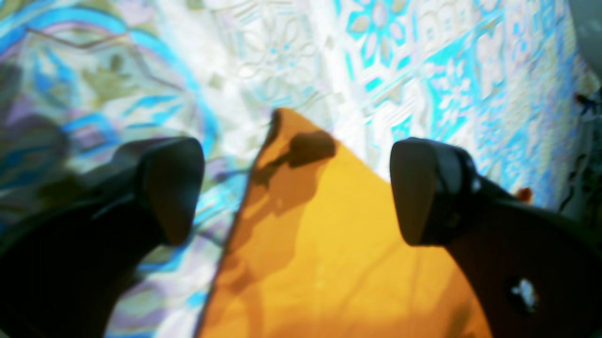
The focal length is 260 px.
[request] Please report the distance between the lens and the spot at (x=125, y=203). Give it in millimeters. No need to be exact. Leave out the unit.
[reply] 62
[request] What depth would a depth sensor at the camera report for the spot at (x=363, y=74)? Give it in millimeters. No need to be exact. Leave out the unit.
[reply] 185
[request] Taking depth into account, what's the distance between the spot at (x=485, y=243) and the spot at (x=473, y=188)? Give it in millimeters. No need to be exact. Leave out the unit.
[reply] 14
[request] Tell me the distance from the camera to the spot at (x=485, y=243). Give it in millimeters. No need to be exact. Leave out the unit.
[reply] 64
